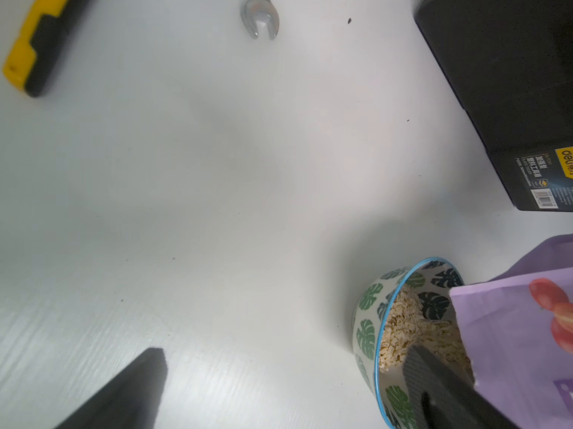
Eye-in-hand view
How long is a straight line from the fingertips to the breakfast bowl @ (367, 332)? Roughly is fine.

Distance is 11 cm.

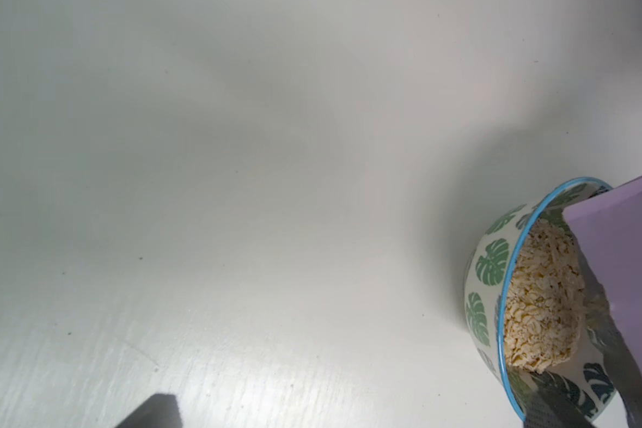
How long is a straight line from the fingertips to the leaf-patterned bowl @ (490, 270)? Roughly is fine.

Distance is 10 cm.

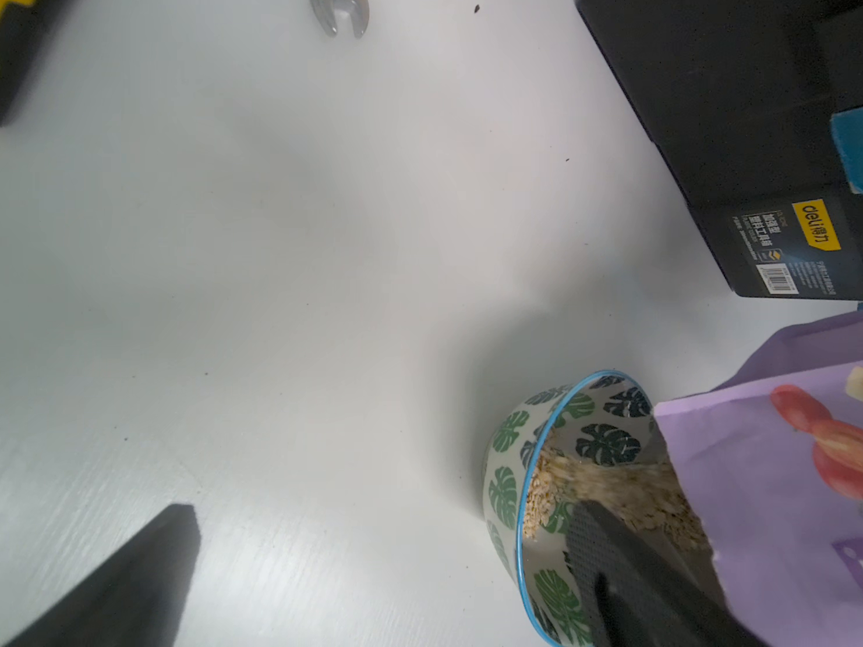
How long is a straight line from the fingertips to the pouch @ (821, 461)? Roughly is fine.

Distance is 16 cm.

